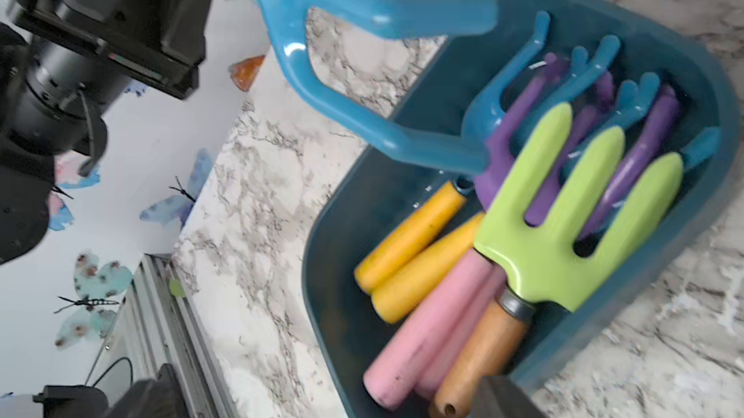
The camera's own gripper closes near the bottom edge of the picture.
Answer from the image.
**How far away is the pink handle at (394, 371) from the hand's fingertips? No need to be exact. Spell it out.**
Twenty centimetres.

